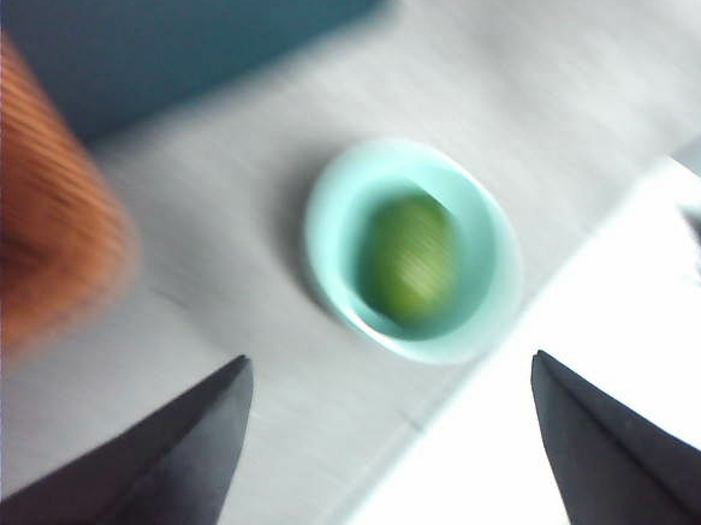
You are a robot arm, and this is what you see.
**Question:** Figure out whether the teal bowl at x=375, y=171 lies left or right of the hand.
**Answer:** Left.

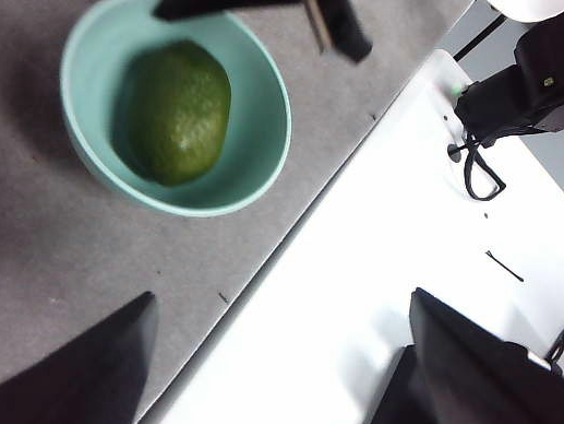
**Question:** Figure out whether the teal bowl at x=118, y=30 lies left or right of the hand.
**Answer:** Left.

